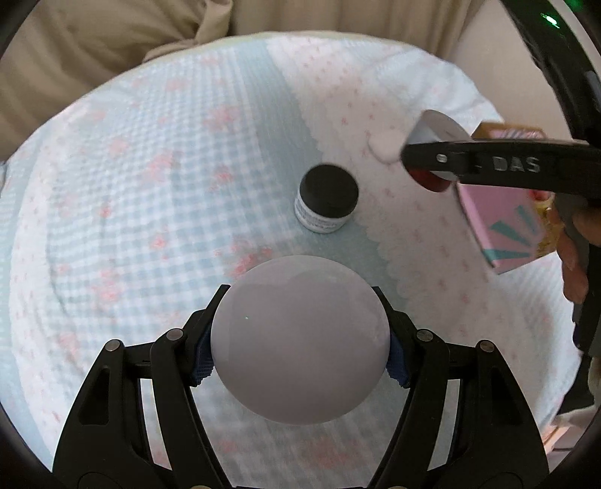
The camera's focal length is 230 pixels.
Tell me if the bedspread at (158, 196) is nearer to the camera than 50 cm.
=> Yep.
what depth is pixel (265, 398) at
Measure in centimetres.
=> 6.6 cm.
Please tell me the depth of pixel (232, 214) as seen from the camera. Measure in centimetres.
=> 21.5 cm.
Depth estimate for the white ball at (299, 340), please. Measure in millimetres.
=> 73 mm.
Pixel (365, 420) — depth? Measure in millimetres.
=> 144 mm.
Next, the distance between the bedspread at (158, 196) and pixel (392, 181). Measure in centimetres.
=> 26.6 cm.
